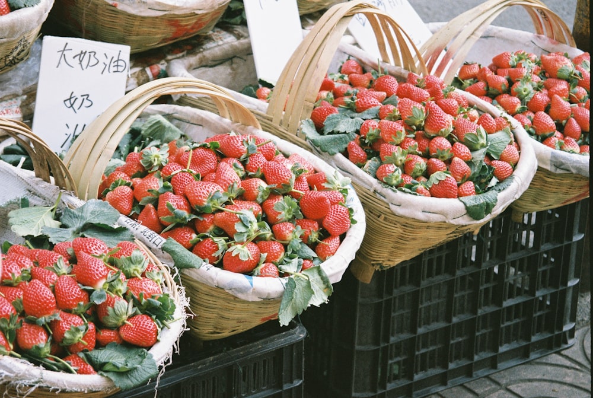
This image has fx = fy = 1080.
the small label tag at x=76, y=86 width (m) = 0.1
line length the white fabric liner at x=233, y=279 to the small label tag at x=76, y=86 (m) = 0.4
